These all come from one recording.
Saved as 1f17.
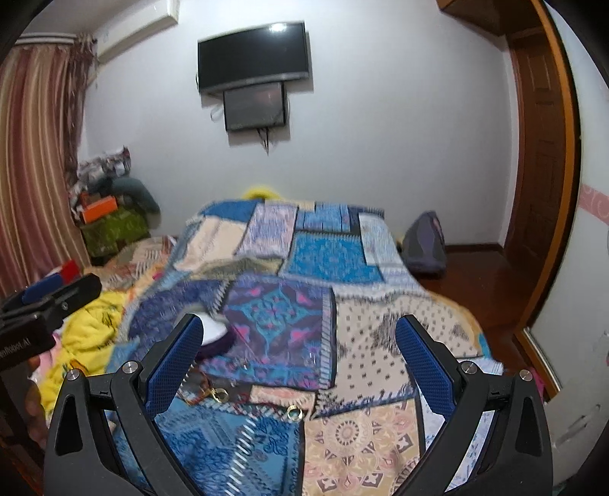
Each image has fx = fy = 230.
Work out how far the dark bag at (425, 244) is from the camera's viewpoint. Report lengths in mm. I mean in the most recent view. Approximately 1383 mm.
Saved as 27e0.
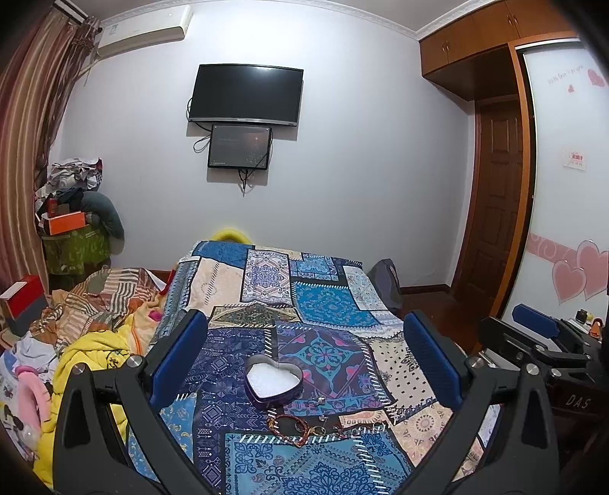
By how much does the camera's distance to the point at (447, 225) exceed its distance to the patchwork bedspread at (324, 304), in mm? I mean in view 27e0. Just about 1191 mm.
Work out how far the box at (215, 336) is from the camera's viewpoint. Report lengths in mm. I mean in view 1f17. I'd estimate 339 mm.
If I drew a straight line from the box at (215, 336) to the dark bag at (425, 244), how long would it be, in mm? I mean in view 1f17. They're about 1436 mm apart.
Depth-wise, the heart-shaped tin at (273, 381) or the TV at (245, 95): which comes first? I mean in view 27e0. The heart-shaped tin.
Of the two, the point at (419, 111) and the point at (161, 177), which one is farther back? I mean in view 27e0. Looks like the point at (419, 111).
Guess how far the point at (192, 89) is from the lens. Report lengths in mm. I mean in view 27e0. It's roughly 1229 mm from the lens.
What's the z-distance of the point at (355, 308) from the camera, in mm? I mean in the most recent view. 775 mm, roughly.
